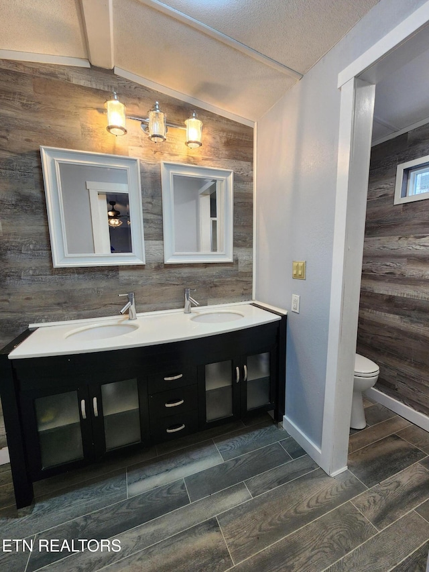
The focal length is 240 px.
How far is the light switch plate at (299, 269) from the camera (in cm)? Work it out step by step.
Opposite edges: (299, 260), (299, 279)
Physical size ≈ 11.8 cm
Size in the image = 279 - 260 = 19 px
Distance = focal length × physical size / size in the image = 240 × 11.8 / 19 = 149.1 cm
